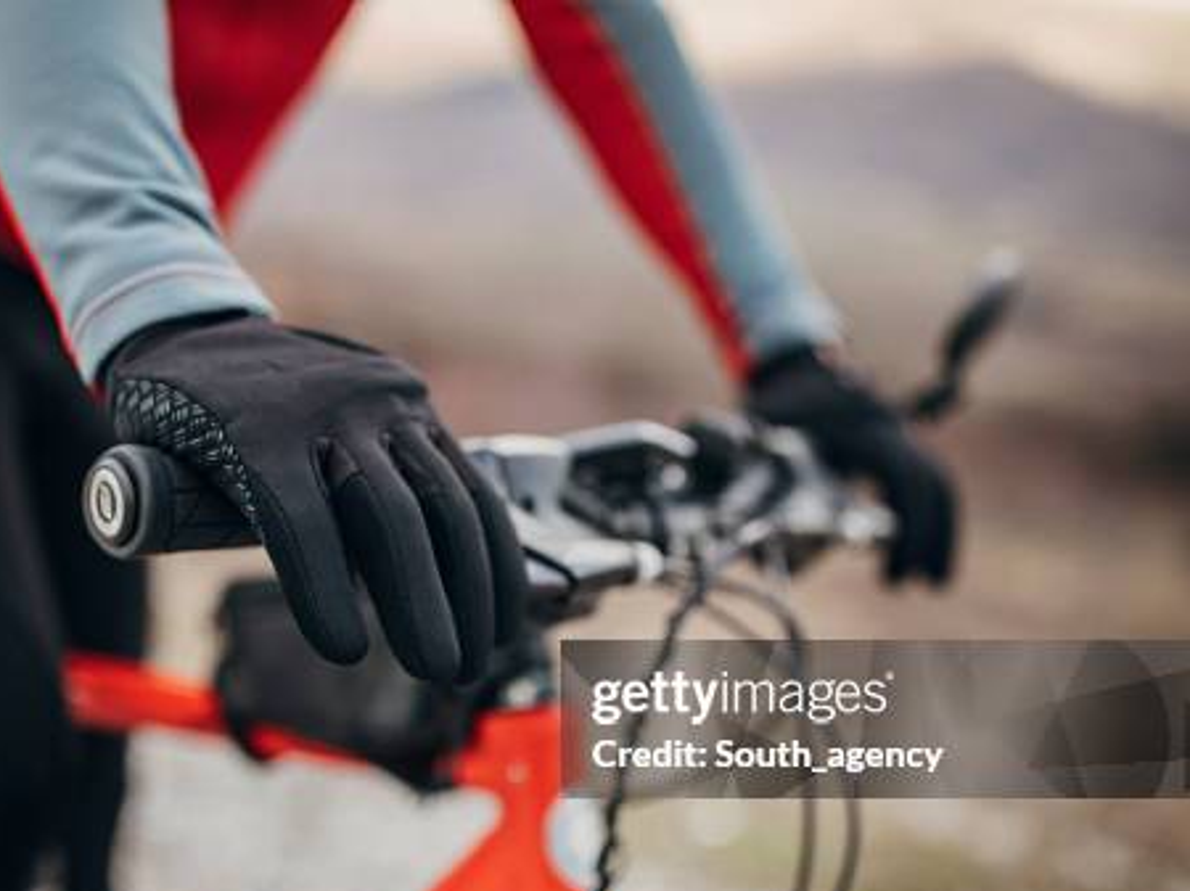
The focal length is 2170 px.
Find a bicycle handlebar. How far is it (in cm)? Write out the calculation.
Position in the image: (554, 506)
Endpoints: (85, 506), (887, 514)
Apparent size = √((887 − 85)² + (514 − 506)²) = 802 px
True size ≈ 38.3 cm
Depth = focal length × true size / apparent size = 2170 × 38.3 / 802 = 103.6 cm
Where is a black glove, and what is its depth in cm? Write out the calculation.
Position in the image: (334, 482)
Endpoints: (154, 329), (514, 635)
Apparent size = √((514 − 154)² + (635 − 329)²) = 472 px
True size ≈ 18.3 cm
Depth = focal length × true size / apparent size = 2170 × 18.3 / 472 = 84.1 cm
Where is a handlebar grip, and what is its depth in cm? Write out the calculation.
Position in the image: (157, 506)
Endpoints: (85, 487), (255, 535)
Apparent size = √((255 − 85)² + (535 − 487)²) = 177 px
True size ≈ 6.8 cm
Depth = focal length × true size / apparent size = 2170 × 6.8 / 177 = 83.4 cm
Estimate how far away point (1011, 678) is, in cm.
122.7
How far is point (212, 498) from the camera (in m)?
0.85
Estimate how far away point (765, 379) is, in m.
1.31
